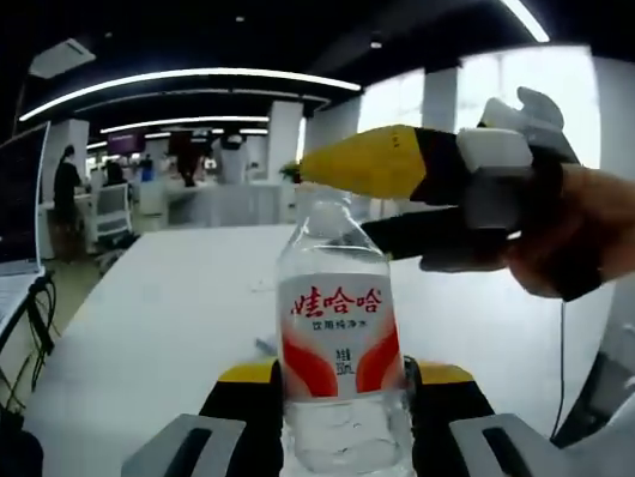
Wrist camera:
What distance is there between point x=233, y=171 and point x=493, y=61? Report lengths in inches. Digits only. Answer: 122.9
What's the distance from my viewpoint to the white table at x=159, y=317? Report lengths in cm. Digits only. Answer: 41.8
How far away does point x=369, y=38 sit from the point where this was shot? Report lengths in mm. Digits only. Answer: 2636
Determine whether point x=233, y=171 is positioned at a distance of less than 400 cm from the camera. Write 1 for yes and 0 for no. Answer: 1
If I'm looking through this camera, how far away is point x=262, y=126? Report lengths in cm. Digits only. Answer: 567.5
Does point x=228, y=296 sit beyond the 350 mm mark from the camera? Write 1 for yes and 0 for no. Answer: 1
